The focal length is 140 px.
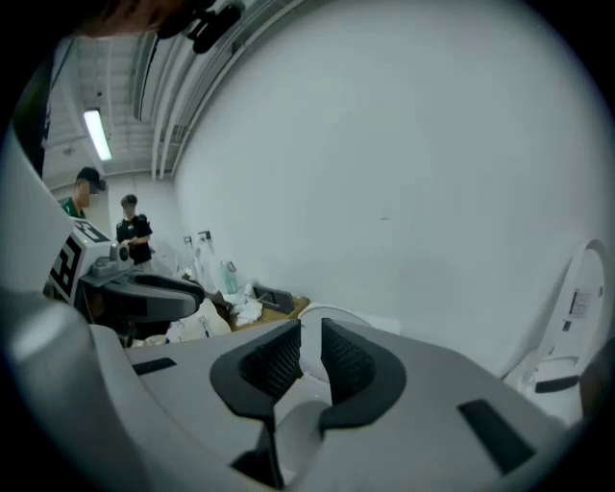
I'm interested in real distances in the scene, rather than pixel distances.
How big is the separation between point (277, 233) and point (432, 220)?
2.384 feet

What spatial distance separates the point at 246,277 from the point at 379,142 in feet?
4.075

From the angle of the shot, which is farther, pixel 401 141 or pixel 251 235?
pixel 251 235

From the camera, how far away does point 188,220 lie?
2.013m

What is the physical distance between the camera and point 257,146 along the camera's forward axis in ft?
2.498

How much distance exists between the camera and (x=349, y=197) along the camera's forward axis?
540 millimetres

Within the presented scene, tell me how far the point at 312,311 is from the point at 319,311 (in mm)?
29

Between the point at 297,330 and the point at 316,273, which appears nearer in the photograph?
the point at 297,330

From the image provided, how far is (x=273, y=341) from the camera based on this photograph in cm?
7.4

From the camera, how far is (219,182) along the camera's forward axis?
3.676ft

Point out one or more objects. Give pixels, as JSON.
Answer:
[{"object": "raised lid", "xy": [332, 316]}]

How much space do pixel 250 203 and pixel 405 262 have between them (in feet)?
3.050

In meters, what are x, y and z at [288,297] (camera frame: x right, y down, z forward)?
(-0.104, 0.253, 0.707)

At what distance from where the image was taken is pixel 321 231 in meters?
0.648

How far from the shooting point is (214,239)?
142.0 cm

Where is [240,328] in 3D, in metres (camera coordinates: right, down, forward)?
(-0.331, 0.391, 0.613)

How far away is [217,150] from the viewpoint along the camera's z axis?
41.68 inches

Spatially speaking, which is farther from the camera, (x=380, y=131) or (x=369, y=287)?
(x=369, y=287)
